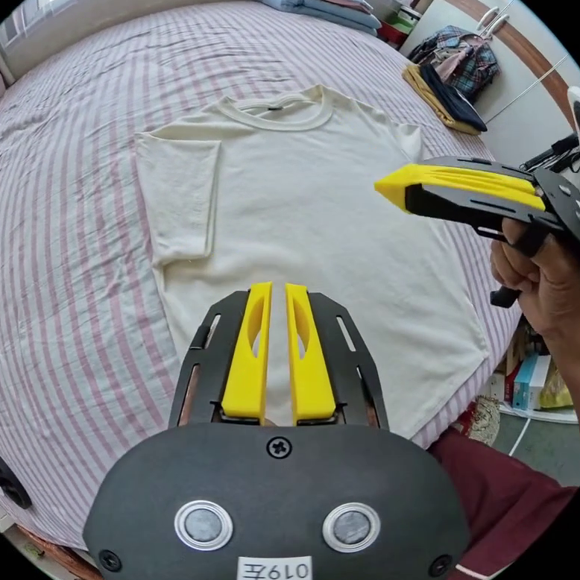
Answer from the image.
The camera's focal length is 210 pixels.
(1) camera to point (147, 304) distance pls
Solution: ~24.1 cm
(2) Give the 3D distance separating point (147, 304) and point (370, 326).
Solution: ~32.3 cm
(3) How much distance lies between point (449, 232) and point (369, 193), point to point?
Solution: ~23.8 cm
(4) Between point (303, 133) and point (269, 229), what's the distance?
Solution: ~21.6 cm
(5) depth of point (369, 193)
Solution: ~34.4 cm
